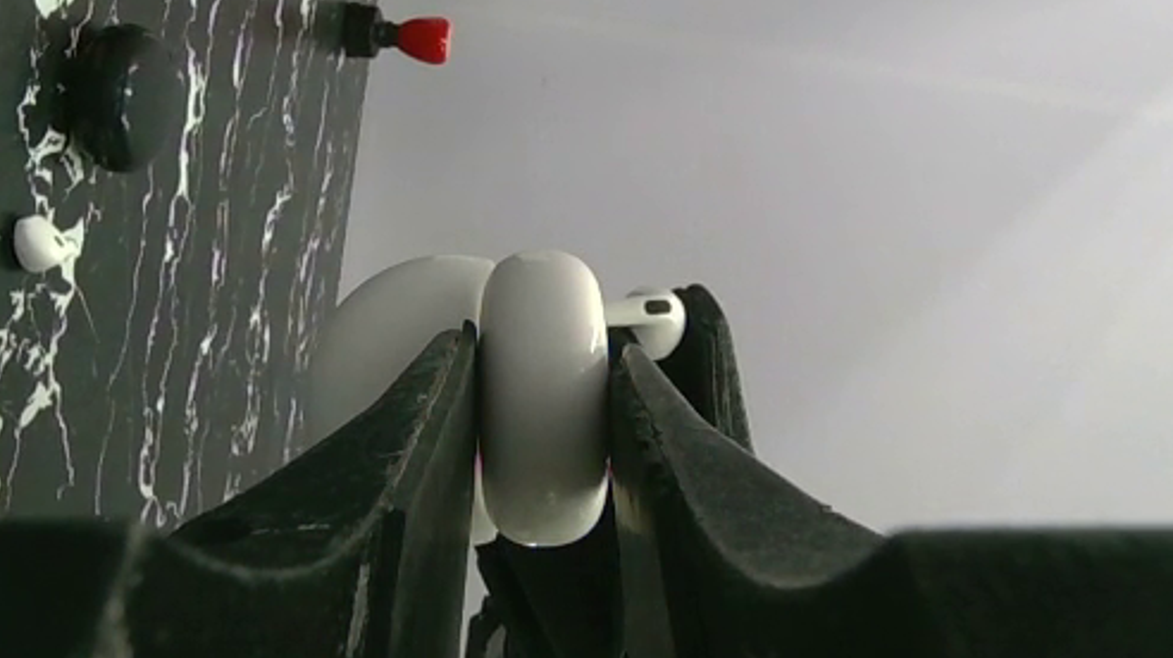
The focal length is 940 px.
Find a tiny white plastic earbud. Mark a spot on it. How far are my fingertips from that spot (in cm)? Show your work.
Where the fingertips would meet: at (541, 354), depth ≈ 14.9 cm
Tiny white plastic earbud: at (652, 311), depth ≈ 21.0 cm
Ahead = object depth - fingertip depth = 21.0 - 14.9 = 6.1 cm
Right of the fingertips ≈ 2.4 cm
Down from the fingertips ≈ -0.2 cm
Straight-line distance = sqrt(ahead^2 + right^2 + down^2) = sqrt(6.1^2 + 2.4^2 + (-0.2)^2) = 6.6 cm
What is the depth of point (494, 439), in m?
0.136
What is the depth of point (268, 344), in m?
0.587
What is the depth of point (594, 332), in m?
0.141
